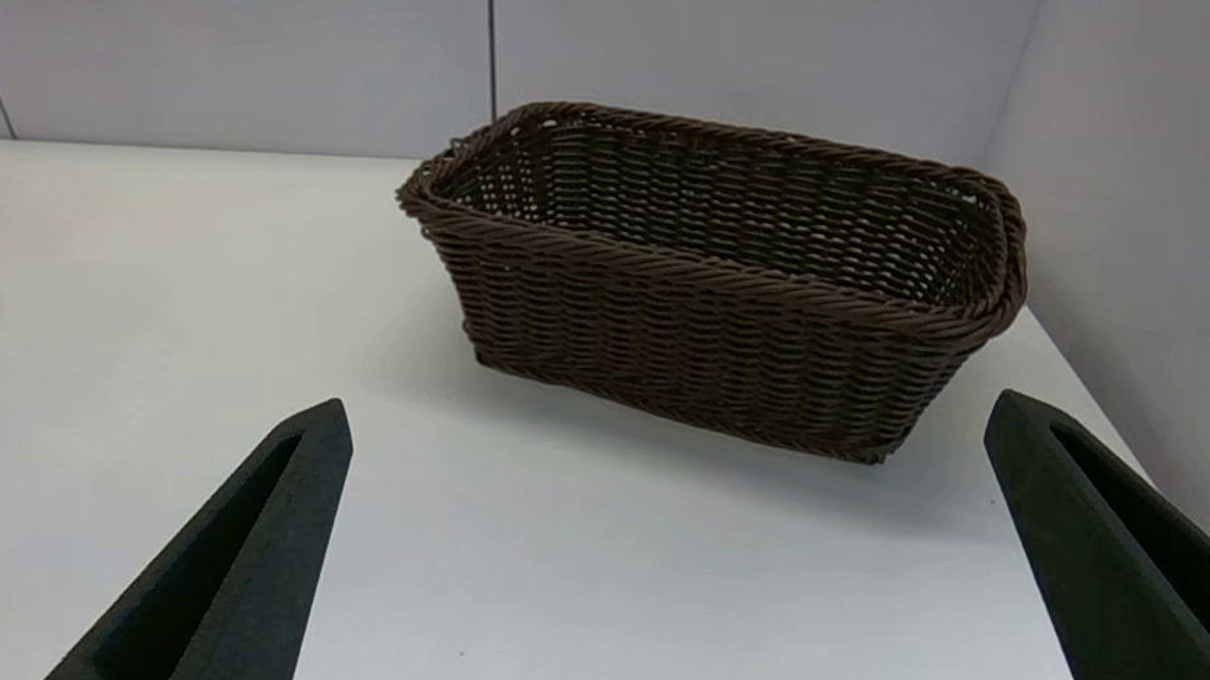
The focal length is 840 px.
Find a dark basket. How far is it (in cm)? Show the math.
Pixel: (718, 284)
Endpoints: (411, 218), (1001, 332)
Apparent span = √((1001 - 411)² + (332 - 218)²) = 601 px
True span ≈ 26.0 cm
Depth = focal length · true span / apparent span = 840 · 26.0 / 601 = 36.3 cm
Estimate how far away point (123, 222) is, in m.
0.595
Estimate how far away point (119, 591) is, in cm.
33.3
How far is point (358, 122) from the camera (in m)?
0.686
